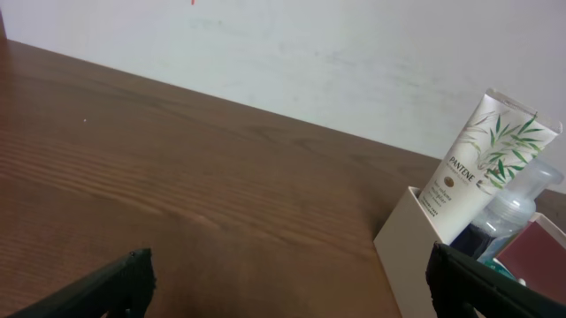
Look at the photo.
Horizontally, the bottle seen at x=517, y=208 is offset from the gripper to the right.
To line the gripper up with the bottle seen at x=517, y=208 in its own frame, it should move 23 cm to the right and 9 cm down.
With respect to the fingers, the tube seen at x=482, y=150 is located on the right.
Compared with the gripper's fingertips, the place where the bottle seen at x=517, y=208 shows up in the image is higher.
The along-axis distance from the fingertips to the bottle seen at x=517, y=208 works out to 16 cm.
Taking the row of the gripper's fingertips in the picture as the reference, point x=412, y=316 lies below it.
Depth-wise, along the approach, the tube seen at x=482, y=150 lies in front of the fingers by 16 cm.
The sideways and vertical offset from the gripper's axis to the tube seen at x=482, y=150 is 17 cm to the right and 3 cm down.
